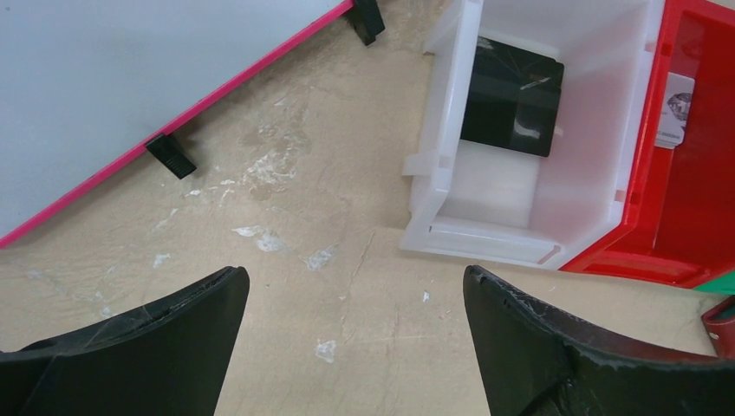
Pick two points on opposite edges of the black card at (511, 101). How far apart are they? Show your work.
Actual size ~ 7.5 cm
Opposite edges: (503, 147), (522, 49)
Size in the image = sqrt((522 - 503)**2 + (147 - 49)**2) = 100 px
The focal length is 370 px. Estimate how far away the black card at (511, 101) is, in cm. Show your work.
Depth = focal length * actual size / size in the image = 370 * 7.5 / 100 = 27.8 cm
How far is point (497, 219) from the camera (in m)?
0.291
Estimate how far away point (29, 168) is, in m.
0.200
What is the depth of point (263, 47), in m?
0.220
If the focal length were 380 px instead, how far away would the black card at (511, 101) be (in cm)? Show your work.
Depth = focal length * actual size / size in the image = 380 * 7.5 / 100 = 28.5 cm
